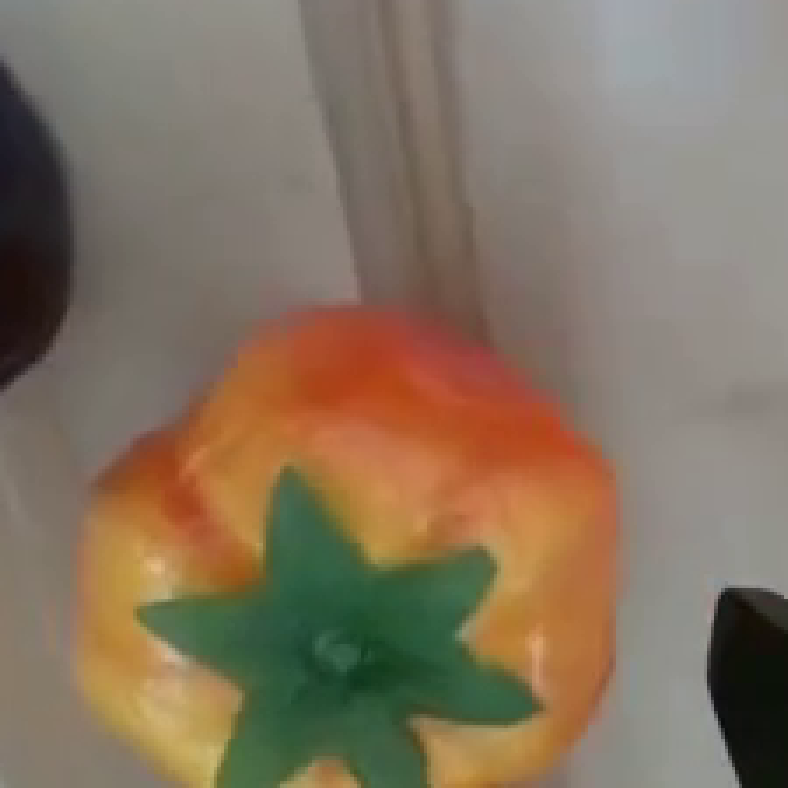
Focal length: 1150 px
### Width of the orange-yellow pepper seen at (344, 607) greater than 200 millimetres? True or false?
false

